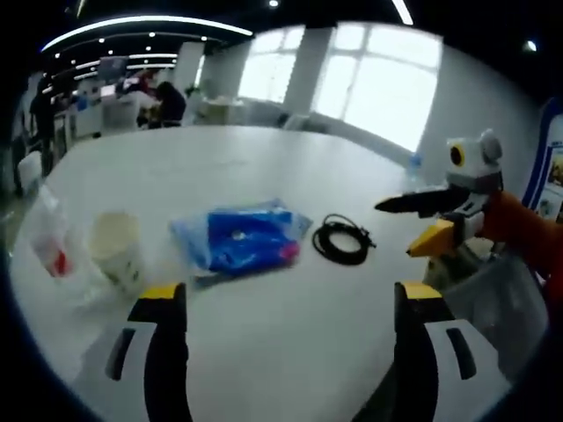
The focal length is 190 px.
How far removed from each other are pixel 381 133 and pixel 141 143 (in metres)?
2.48

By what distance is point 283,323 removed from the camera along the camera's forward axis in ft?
0.59

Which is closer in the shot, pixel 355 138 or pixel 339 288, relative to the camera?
pixel 339 288

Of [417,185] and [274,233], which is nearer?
[274,233]

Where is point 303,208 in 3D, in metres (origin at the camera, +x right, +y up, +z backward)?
(0.031, -0.004, -0.407)

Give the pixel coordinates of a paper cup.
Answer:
[117,249]

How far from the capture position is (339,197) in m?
0.51

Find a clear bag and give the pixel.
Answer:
(54, 242)

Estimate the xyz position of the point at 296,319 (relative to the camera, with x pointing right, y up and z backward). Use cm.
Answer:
(0.8, -13.1, -18.9)

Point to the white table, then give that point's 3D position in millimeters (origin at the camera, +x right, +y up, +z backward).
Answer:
(264, 351), at (-25, -146, -146)

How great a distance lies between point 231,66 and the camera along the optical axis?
3.80 meters

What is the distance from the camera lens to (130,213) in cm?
24.5

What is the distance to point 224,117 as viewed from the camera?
287.3cm

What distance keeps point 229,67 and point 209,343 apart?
568.0 centimetres

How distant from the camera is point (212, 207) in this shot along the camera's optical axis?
32.8 cm

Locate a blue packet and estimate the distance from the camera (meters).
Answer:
(243,236), 0.245 meters

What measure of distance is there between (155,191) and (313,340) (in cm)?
38.9

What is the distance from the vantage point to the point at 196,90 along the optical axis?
2450 mm

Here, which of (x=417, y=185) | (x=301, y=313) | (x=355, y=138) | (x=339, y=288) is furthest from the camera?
(x=355, y=138)

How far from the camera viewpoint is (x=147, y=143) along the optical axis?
54.2cm

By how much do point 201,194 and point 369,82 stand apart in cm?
266.4

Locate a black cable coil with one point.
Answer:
(343,238)
